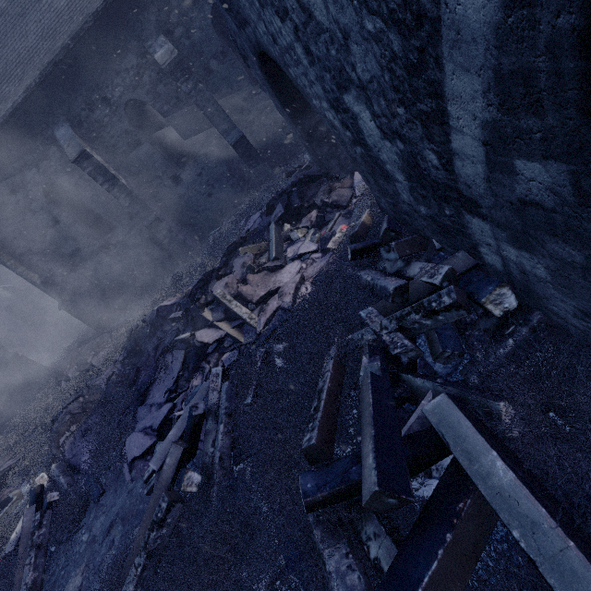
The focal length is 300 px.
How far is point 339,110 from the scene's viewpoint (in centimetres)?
285

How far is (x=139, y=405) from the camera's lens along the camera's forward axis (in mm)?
5863

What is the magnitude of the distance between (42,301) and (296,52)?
24.7 meters

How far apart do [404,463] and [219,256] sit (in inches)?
320

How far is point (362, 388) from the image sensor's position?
2.64 meters

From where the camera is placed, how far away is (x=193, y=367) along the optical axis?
17.6ft

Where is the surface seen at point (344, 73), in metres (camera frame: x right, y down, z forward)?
(0.38, -1.72, 2.29)

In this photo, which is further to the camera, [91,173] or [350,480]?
[91,173]

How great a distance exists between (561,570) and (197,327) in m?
5.78

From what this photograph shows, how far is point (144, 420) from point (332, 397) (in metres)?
4.27

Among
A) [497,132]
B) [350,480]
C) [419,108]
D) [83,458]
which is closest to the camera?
[497,132]

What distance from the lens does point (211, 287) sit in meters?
6.25

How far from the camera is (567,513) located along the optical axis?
1.48m

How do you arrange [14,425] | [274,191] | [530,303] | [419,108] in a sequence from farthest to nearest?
1. [14,425]
2. [274,191]
3. [530,303]
4. [419,108]

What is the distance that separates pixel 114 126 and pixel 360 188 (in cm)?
996

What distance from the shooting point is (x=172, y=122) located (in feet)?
35.7

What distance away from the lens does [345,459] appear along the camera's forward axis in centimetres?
224

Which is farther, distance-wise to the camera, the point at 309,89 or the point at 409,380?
the point at 309,89

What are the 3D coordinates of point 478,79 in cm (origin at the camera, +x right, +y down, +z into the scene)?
(76, -89, 122)

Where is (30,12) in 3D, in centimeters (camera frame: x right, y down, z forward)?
(-853, -909, 949)

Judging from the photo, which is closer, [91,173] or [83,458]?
[83,458]

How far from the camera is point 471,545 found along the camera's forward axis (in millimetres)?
1559

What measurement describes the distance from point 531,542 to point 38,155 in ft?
49.1
